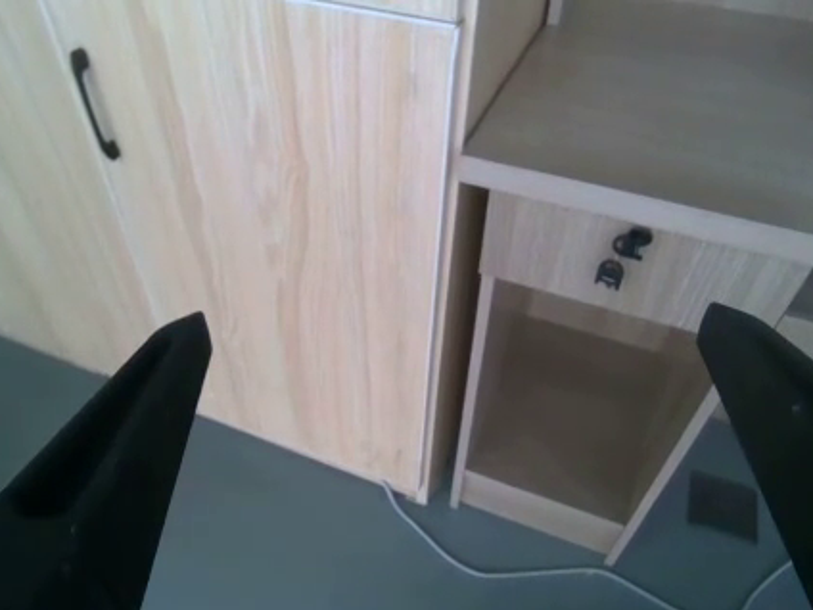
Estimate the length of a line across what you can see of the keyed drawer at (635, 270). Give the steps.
Actual span: about 27.5 cm
Edge pixels: (486, 234), (785, 307)
Apparent span = sqrt((785 - 486)^2 + (307 - 234)^2) = 308 px
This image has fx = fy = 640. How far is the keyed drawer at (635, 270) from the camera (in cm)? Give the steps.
Depth = focal length * actual span / apparent span = 640 * 27.5 / 308 = 57.1 cm
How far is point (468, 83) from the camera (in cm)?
52.7
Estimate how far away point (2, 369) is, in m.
1.158
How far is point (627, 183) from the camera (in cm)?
53.8
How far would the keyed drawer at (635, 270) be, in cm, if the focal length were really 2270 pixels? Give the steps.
Depth = focal length * actual span / apparent span = 2270 * 27.5 / 308 = 202.7 cm
